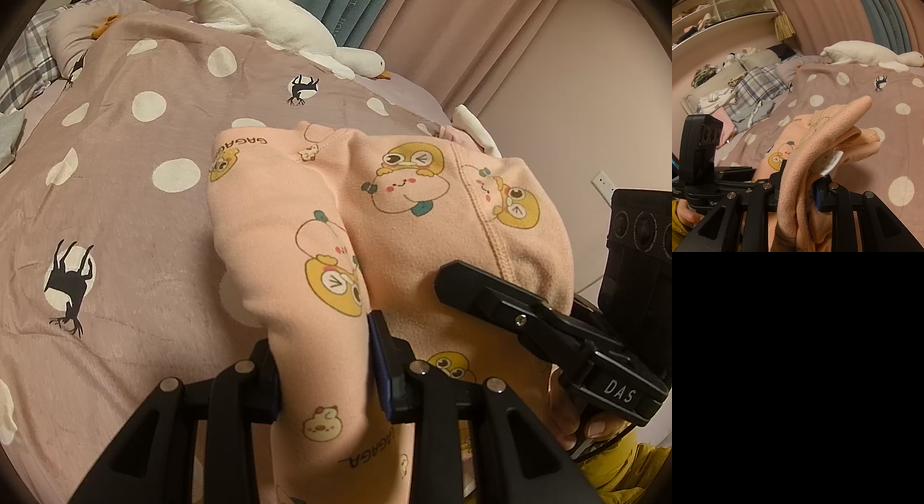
How much farther from the viewer is the plaid blanket at (759, 85) than the white plush goose at (873, 54), in inches? 11.3 inches
Which would the camera see as farther away: pixel (854, 203) or pixel (870, 60)? pixel (870, 60)
Check which of pixel (777, 152) and pixel (710, 77) is farther from the camera. pixel (710, 77)
Which is further into the scene, pixel (772, 204) or pixel (728, 56)? pixel (728, 56)
How much distance separates the camera from pixel (768, 145), in inches? 17.3 inches
need distance pixel (854, 203) to the plaid blanket at (759, 85)
In inches, please. 35.3 inches
